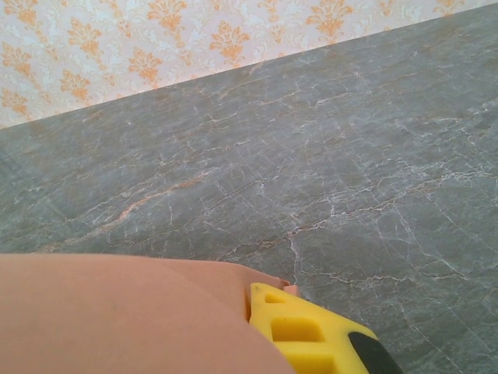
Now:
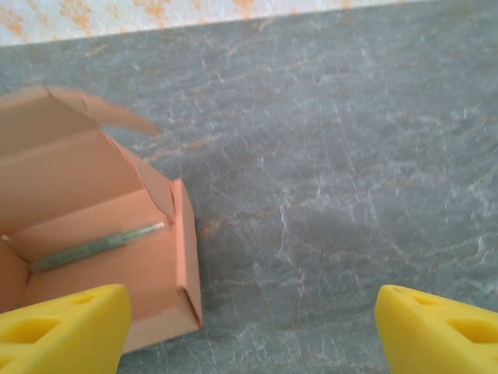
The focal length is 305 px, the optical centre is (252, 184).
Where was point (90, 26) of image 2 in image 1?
[89, 96]
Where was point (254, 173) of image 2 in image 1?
[254, 201]
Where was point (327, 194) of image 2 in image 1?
[343, 211]
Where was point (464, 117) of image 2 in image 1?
[484, 111]
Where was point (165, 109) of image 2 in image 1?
[156, 154]
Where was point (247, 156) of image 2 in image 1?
[245, 185]
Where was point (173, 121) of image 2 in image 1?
[164, 163]
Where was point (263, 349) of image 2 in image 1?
out of view
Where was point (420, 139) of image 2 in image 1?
[440, 139]
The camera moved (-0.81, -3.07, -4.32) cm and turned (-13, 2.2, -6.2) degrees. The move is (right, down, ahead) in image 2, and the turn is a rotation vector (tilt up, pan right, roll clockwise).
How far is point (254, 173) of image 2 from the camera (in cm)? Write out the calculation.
In image 1: (254, 201)
Lens distortion: small
With the camera's turn undone = (254, 201) rotated by (13, -2.2, 6.2) degrees = (244, 131)
Disparity in y = 131 − 173 = -42 px
Pixels from centre = 131 − 184 = -53 px
Depth = (focal length × move down − pixels from centre × move ahead) / disparity = (305 × (-3.07) − (-53) × (-4.32)) / (-42) = (-936.35 − 228.96) / (-42) = -1165.31 / (-42) = 27.7 cm
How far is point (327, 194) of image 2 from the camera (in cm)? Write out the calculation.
In image 1: (343, 211)
Lens distortion: small
With the camera's turn undone = (343, 211) rotated by (13, -2.2, 6.2) degrees = (331, 151)
Disparity in y = 151 − 194 = -43 px
Pixels from centre = 151 − 184 = -33 px
Depth = (focal length × move down − pixels from centre × move ahead) / disparity = (305 × (-3.07) − (-33) × (-4.32)) / (-43) = (-936.35 − 142.56) / (-43) = -1078.91 / (-43) = 25.1 cm
